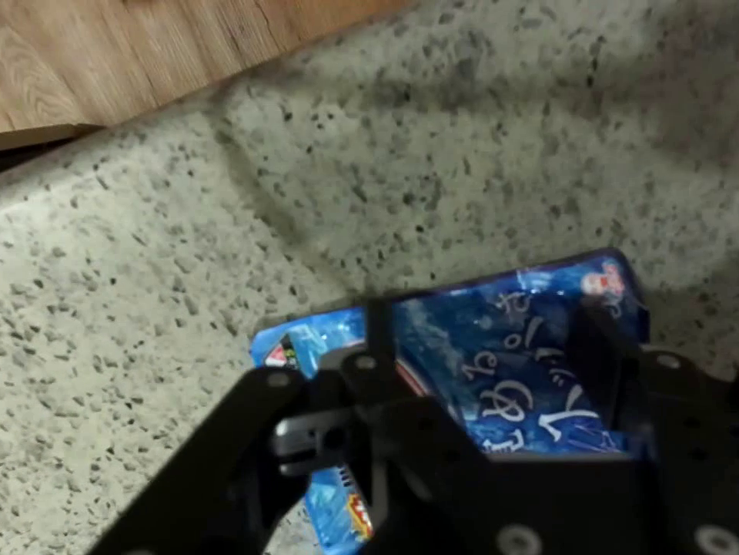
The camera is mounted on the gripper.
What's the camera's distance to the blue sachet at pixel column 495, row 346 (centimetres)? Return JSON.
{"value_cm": 16.9}
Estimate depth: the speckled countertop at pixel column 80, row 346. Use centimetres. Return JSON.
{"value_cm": 17.3}
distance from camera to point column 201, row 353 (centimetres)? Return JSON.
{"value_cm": 17.5}
